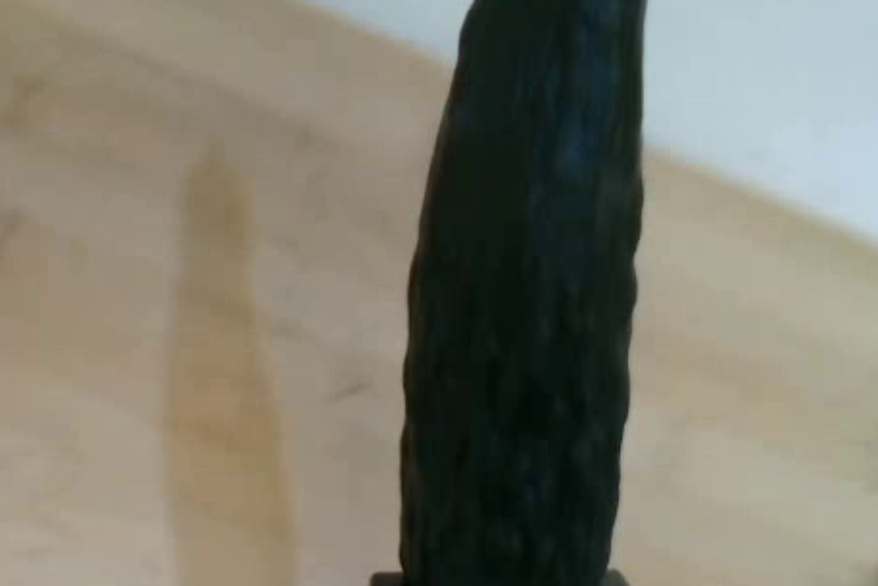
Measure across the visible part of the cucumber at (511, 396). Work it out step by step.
Actual size ≈ 3.0 cm
Edge pixels: (403, 389), (630, 404)
Size in pixels = √((630 − 403)² + (404 − 389)²) = 227 px
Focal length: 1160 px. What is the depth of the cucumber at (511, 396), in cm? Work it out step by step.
Distance = focal length × actual size ÷ size in pixels = 1160 × 3.0 ÷ 227 = 15.3 cm
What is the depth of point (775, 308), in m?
0.398
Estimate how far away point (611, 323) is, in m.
0.152
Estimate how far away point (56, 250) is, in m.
0.360
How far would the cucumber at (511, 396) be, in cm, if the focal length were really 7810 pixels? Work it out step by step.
Distance = focal length × actual size ÷ size in pixels = 7810 × 3.0 ÷ 227 = 103.2 cm
